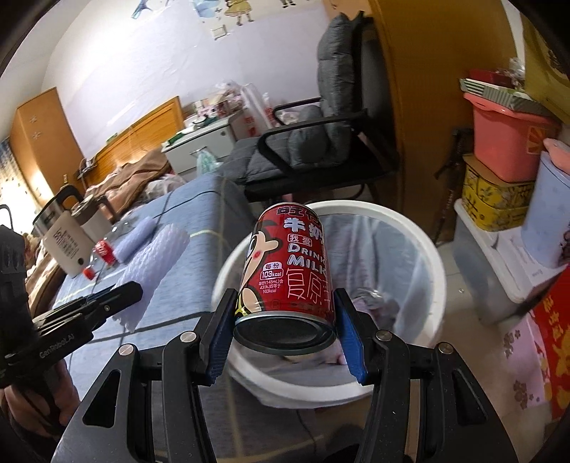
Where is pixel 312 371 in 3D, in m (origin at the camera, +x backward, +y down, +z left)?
(-0.191, 0.133, -0.029)

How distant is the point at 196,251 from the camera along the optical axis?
30.0 cm

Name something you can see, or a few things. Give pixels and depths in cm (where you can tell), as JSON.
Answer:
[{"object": "kettle", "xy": [67, 242]}, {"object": "bin", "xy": [433, 249], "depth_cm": 18.4}, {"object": "sleeve", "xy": [153, 260], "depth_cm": 16.3}, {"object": "red milk can", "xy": [290, 263], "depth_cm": 10.3}]

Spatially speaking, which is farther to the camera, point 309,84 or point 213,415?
point 309,84

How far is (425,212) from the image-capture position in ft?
2.192

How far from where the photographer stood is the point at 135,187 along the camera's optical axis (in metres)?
0.875

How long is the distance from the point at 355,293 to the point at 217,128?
0.891 metres

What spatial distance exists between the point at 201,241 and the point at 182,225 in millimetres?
90

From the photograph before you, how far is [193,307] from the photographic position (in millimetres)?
227

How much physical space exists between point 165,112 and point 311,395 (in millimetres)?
1616

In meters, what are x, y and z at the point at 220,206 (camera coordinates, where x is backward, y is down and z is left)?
(-0.426, -0.067, 0.127)

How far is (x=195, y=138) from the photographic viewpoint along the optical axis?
89.1 centimetres

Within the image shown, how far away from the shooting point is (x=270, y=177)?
2.051ft

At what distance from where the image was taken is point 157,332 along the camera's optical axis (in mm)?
209

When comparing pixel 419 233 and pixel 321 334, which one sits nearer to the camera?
pixel 321 334

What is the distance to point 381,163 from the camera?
576mm

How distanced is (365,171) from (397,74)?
0.999 ft

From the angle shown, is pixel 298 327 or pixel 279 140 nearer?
pixel 298 327
